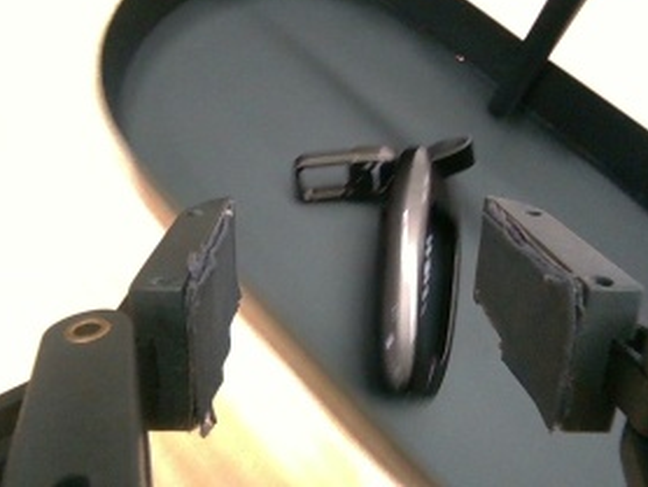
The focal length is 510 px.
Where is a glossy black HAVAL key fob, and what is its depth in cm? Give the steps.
Location: (399, 178)
Edges: (382, 147), (405, 389)
Size in pixels = sqrt((405 - 382)^2 + (389 - 147)^2) = 243 px
Physical size: about 9.0 cm
Distance from the camera = focal length * physical size / size in pixels = 510 * 9.0 / 243 = 18.9 cm
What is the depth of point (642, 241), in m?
0.207
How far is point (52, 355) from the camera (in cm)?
6.2
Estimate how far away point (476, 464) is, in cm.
17.1
